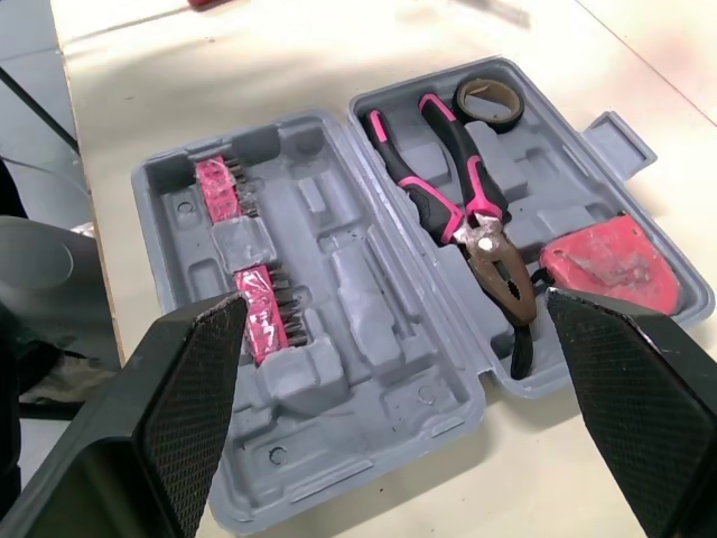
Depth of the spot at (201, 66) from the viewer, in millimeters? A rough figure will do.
Approx. 368 mm.
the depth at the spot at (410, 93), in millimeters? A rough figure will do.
Approx. 269 mm.
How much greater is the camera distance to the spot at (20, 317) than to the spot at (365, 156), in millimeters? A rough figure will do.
Approx. 72 mm.
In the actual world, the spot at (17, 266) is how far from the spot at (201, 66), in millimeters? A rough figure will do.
Approx. 211 mm.
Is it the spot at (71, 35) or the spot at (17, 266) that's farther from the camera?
The spot at (71, 35).
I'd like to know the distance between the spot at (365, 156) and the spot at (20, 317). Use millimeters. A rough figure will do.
Approx. 275 mm.
